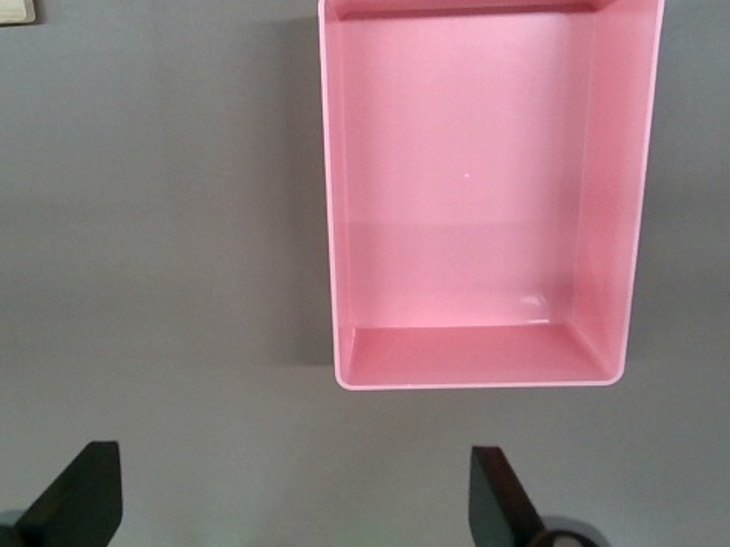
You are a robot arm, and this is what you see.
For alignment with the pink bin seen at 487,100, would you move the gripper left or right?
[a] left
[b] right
[b] right
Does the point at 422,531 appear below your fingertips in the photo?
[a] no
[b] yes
[b] yes
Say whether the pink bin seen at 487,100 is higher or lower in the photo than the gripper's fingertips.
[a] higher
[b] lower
[a] higher
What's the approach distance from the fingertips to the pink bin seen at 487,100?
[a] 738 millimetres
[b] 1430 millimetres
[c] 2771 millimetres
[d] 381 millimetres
[d] 381 millimetres
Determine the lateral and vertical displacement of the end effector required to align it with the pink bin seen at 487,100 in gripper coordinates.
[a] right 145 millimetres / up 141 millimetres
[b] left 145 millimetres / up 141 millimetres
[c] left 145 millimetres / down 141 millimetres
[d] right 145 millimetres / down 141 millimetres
[a] right 145 millimetres / up 141 millimetres
